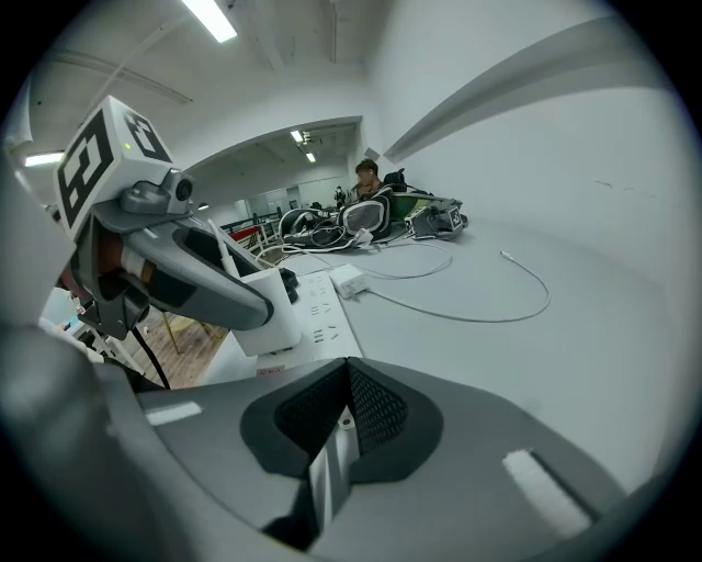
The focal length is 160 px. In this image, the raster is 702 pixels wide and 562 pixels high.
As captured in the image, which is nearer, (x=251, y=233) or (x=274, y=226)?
(x=251, y=233)

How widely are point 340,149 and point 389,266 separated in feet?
18.31

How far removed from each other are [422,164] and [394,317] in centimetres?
185.5

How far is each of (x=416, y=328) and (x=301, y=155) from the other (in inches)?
231.50

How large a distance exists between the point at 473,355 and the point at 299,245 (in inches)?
22.14

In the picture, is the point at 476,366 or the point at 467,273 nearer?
the point at 476,366

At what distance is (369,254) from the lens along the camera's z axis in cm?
43.7

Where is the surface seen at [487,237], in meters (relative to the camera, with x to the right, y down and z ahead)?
(0.425, -0.124, 0.424)

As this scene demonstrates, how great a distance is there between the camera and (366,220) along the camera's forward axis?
0.53 m

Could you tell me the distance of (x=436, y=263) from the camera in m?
0.32

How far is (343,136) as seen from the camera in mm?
3759

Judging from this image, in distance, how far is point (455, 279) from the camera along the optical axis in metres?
0.25

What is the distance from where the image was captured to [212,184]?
3944mm

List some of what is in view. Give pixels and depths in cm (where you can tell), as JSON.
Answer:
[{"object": "white power strip", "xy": [318, 314], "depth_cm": 18.1}, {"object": "white charger block", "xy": [281, 326], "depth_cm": 12.2}, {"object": "looping cable", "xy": [486, 321]}]

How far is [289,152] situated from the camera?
4182mm

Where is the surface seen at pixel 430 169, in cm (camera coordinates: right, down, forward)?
(75.2, -102.7, 132.3)

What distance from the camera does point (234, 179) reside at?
4.16m

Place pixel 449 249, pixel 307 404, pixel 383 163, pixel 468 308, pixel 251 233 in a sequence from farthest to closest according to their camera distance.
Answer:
1. pixel 251 233
2. pixel 383 163
3. pixel 449 249
4. pixel 468 308
5. pixel 307 404
